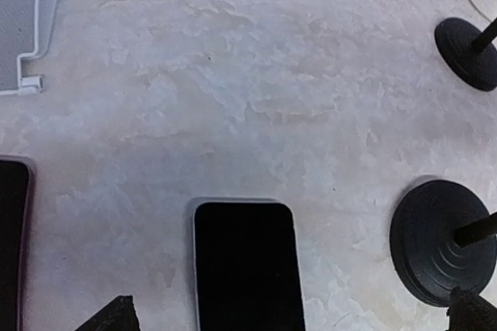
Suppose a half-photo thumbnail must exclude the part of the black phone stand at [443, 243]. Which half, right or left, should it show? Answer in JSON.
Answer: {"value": "left"}
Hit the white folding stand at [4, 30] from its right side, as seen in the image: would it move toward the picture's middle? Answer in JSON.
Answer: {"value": "no"}
